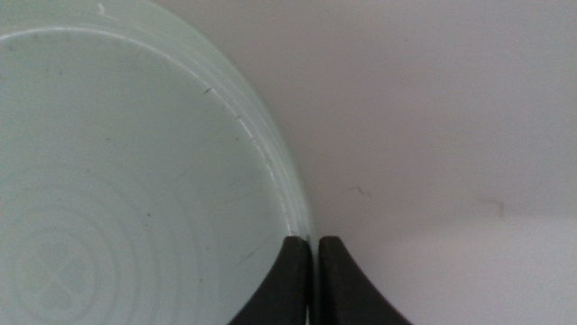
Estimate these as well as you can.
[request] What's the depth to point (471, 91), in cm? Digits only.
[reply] 12.6
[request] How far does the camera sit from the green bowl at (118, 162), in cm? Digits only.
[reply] 13.5
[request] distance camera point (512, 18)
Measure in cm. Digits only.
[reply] 12.6
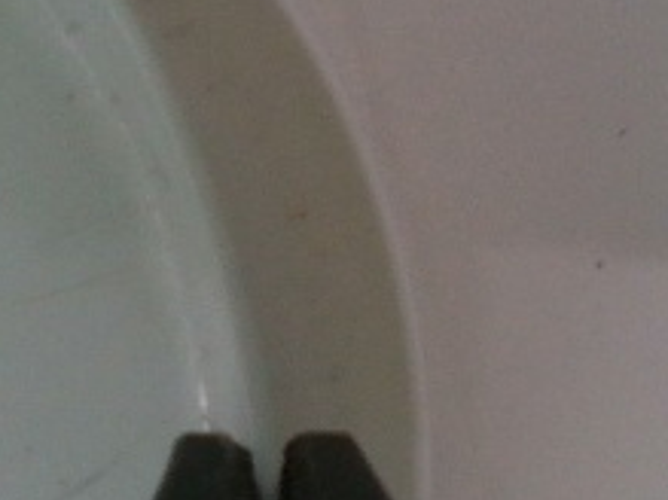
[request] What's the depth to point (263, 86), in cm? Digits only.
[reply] 16.3
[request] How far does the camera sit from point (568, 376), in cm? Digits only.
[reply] 15.6
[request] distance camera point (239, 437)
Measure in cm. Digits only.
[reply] 15.0
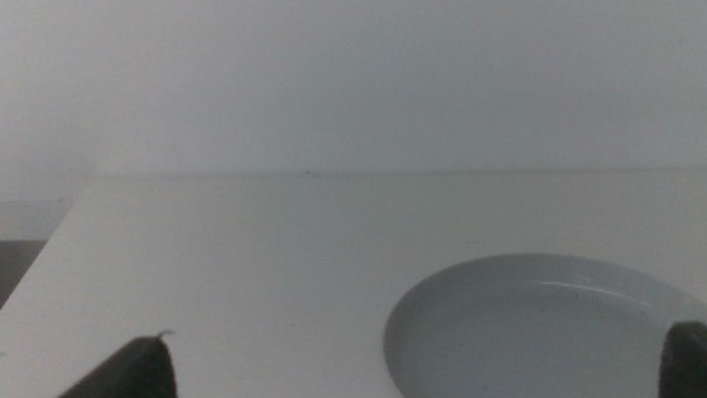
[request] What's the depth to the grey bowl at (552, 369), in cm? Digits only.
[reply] 40.3
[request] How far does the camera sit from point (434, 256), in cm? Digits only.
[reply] 51.8
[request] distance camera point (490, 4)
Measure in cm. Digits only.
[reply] 57.9
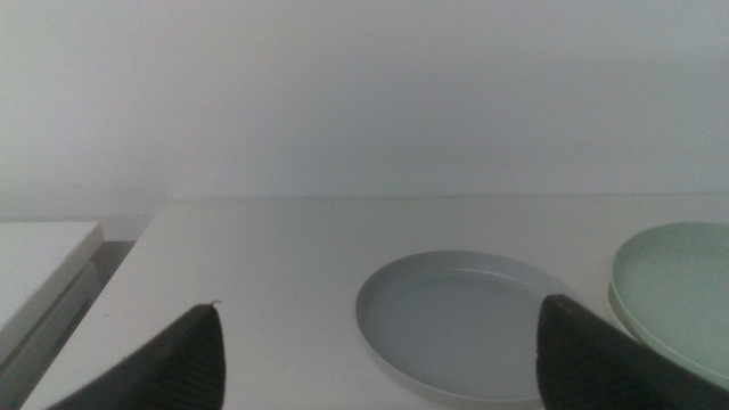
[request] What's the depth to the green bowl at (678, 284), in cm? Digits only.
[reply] 46.2
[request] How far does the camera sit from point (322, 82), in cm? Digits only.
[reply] 57.4
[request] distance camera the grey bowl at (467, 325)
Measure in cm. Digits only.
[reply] 40.6
